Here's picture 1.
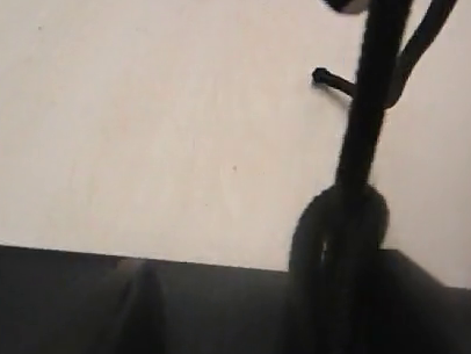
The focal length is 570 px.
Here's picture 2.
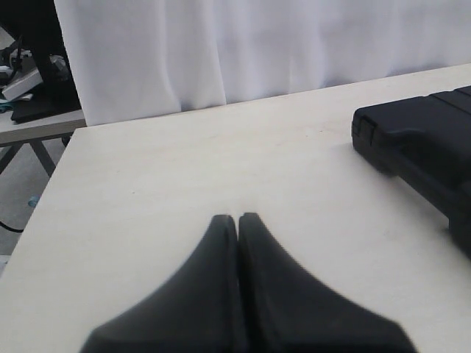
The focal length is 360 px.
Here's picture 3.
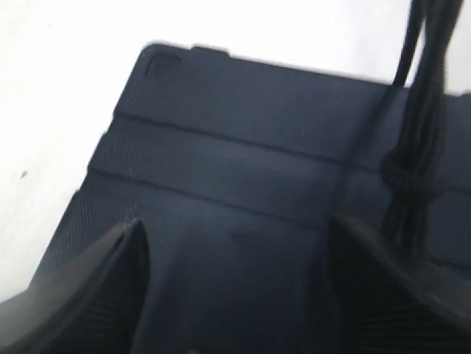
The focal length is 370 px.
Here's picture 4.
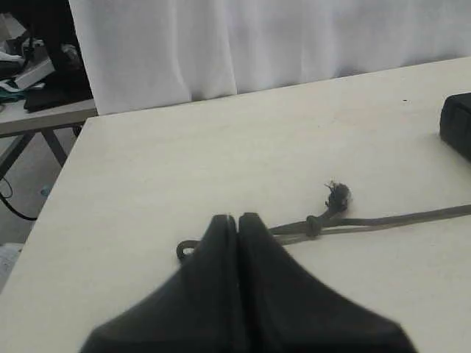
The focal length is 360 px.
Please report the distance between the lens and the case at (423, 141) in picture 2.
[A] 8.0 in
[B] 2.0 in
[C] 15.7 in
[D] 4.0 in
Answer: C
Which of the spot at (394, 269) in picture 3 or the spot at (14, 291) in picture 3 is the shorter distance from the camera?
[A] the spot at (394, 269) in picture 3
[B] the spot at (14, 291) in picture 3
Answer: A
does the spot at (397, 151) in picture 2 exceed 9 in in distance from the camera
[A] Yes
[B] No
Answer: A
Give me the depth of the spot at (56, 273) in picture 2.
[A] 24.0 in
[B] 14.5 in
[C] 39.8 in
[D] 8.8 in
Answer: B
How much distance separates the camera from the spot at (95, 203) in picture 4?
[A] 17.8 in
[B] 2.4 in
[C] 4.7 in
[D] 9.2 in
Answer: A
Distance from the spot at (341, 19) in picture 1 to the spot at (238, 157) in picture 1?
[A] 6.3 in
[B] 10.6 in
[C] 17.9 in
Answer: A
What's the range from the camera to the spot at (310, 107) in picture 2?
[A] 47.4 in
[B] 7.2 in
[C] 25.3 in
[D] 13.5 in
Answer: C
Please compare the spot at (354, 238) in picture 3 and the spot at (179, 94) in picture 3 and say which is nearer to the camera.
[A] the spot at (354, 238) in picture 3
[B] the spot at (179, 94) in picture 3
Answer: A
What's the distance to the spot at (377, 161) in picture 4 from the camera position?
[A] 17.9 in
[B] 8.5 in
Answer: A
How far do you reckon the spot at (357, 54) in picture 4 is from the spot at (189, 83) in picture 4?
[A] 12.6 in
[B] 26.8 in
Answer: A
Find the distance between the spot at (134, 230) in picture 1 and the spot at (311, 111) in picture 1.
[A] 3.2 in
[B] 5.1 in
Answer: B
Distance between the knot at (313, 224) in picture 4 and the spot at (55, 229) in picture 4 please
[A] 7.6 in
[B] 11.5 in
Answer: B
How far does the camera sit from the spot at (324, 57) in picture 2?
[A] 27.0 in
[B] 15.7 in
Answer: A
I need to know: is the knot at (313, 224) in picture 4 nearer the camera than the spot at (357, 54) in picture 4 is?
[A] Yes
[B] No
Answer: A
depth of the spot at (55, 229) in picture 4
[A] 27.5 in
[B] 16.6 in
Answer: B
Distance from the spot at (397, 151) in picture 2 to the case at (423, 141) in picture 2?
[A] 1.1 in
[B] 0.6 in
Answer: A
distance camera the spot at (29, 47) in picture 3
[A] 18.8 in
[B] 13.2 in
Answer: B
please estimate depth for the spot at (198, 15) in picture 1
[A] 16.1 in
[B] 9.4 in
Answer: A
